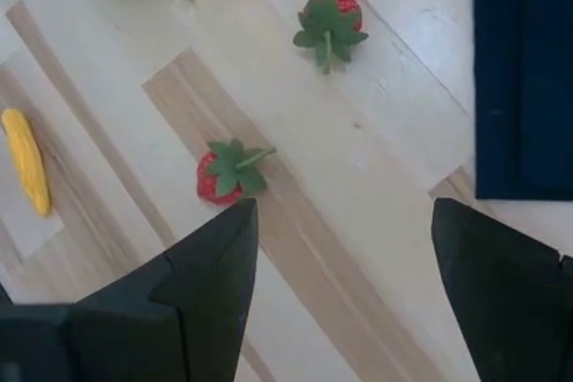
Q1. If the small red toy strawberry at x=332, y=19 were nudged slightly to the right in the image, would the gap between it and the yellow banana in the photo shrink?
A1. No

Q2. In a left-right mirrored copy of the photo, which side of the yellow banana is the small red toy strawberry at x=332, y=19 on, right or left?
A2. Left

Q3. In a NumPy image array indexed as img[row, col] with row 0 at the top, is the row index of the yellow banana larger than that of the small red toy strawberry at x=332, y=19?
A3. Yes

